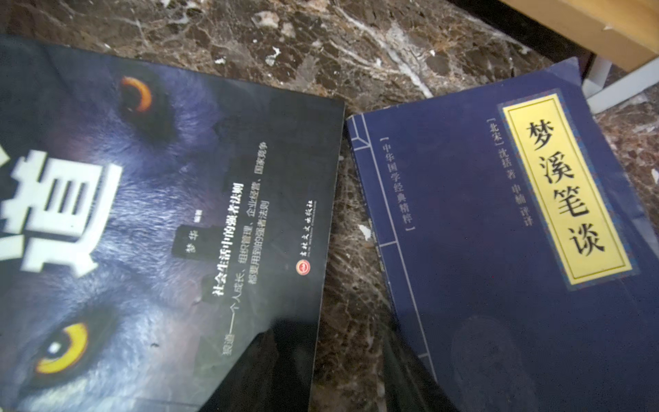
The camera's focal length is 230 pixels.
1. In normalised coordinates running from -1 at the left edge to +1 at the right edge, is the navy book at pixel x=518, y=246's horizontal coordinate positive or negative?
Positive.
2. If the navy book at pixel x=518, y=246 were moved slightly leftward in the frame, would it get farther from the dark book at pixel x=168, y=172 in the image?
No.
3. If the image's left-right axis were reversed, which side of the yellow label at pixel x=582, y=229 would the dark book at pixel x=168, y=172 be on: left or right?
Right.
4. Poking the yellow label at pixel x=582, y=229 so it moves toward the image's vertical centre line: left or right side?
Right.
